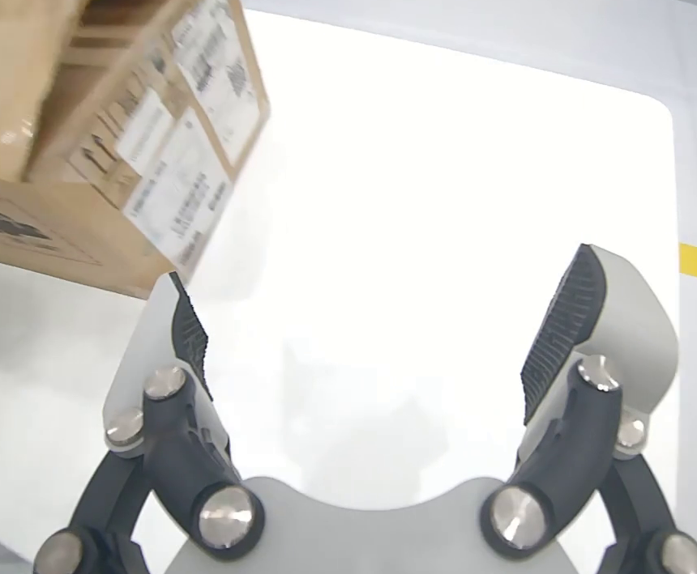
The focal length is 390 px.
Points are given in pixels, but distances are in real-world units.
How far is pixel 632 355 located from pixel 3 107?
26.9cm

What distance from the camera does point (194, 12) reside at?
26.6 centimetres

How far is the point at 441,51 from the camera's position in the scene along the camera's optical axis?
0.429 meters

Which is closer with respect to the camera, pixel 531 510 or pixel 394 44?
pixel 531 510

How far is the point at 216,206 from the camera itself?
36.0 centimetres

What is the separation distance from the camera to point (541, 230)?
33.3cm

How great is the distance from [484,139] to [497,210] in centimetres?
8.7

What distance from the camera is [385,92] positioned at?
0.407 m

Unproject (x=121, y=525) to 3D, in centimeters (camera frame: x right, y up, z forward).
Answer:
(-4.1, -4.4, 8.0)

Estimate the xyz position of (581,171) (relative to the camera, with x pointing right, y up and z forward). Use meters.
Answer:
(0.229, 0.110, 0.352)

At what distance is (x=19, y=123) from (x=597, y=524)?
15.61 inches

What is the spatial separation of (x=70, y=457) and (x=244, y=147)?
27.7cm

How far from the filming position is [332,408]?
0.974 feet

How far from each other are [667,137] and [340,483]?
0.456m

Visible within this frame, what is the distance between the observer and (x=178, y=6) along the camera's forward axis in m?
0.251

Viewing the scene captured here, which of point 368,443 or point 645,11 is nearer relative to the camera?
point 368,443

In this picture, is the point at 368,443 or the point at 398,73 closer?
the point at 368,443

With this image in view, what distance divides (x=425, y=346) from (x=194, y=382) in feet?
0.785

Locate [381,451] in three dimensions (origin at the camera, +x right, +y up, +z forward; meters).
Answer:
(0.022, -0.113, 0.283)

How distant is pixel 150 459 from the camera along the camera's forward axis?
73mm

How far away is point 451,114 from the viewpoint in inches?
15.37

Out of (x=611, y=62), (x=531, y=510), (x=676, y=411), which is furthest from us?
(x=611, y=62)

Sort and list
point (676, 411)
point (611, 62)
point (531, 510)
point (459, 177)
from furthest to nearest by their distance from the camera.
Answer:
1. point (611, 62)
2. point (459, 177)
3. point (676, 411)
4. point (531, 510)
